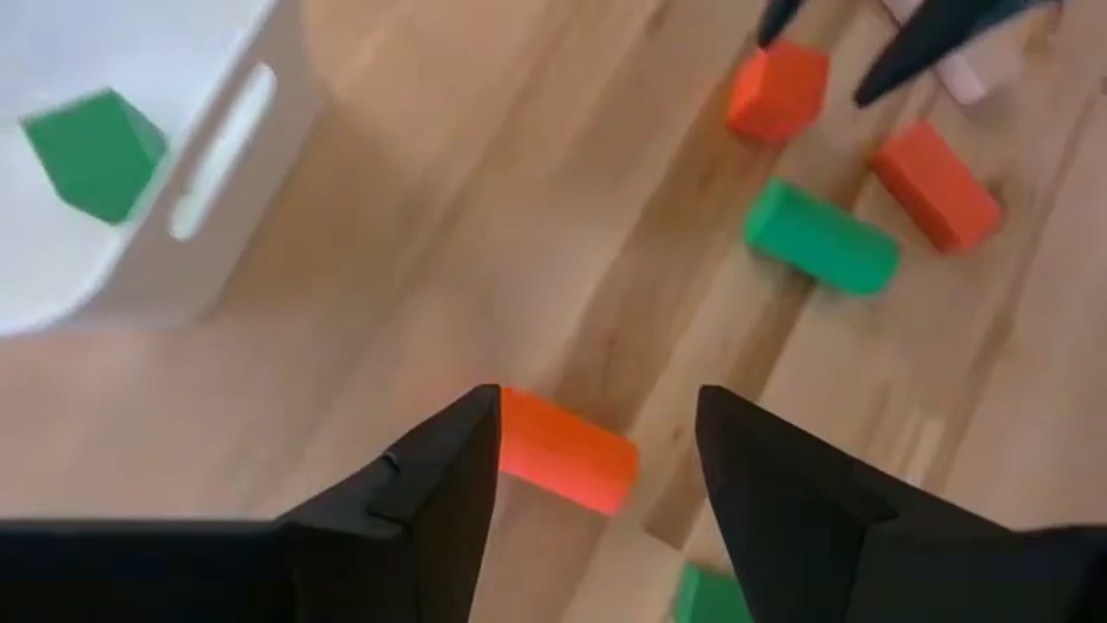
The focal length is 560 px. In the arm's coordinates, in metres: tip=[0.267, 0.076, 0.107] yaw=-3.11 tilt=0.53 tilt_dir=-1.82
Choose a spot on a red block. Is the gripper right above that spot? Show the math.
Red block: pixel (563, 454)
Spot straight below the gripper: (543, 409)
Offset right in the picture ≈ 0.006 m
Offset up in the picture ≈ -0.017 m
Picture right, in the arm's axes = (cos(yaw), sin(yaw)) = (cos(-3.11), sin(-3.11)) = (-1.000, -0.032)
Picture up, in the arm's axes = (-sin(yaw), cos(yaw)) = (0.032, -1.000)
Move = offset right · picture right + offset up · picture up = 0.006 · (-1.000, -0.032) + (-0.017) · (0.032, -1.000) = (-0.007, 0.017) m
New position = tip + move = (0.267, 0.076) + (-0.007, 0.017) = (0.260, 0.093) m
Distance to move = √((-0.007)² + 0.017²) = 0.018 m
Lined up (within 0.02 m)? 0.018 < 0.02, so yes
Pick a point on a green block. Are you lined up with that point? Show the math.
Green block: pixel (95, 154)
Spot straight below the gripper: (543, 409)
Offset right in the picture ≈ -0.152 m
Offset up in the picture ≈ 0.084 m
Picture right, in the arm's axes = (cos(yaw), sin(yaw)) = (cos(-3.11), sin(-3.11)) = (-1.000, -0.032)
Picture up, in the arm's axes = (-sin(yaw), cos(yaw)) = (0.032, -1.000)
Move = offset right · picture right + offset up · picture up = -0.152 · (-1.000, -0.032) + 0.084 · (0.032, -1.000) = (0.155, -0.079) m
New position = tip + move = (0.267, 0.076) + (0.155, -0.079) = (0.422, -0.003) m
Distance to move = √(0.155² + (-0.079)²) = 0.174 m
Lined up (within 0.02 m)? 0.174 ≥ 0.02, so no
